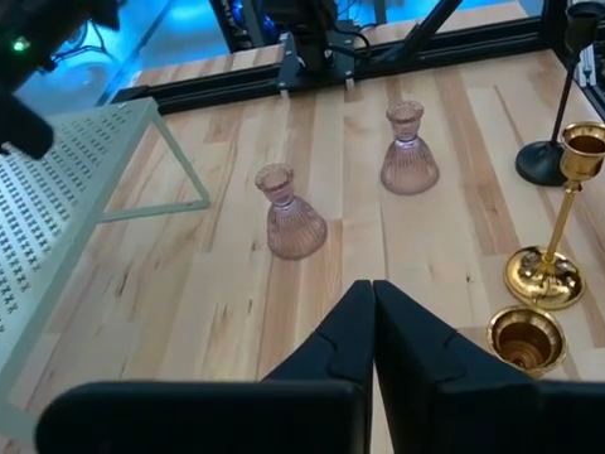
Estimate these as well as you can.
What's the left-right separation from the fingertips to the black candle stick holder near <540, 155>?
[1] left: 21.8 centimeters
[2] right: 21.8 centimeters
2

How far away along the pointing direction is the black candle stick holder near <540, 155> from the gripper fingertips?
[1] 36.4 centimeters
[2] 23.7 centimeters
1

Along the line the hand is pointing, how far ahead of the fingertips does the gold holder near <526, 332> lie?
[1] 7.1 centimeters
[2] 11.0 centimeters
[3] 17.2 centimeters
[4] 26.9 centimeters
1

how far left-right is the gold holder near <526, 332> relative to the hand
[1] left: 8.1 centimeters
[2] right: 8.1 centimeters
2

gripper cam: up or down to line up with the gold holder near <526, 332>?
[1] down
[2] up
1

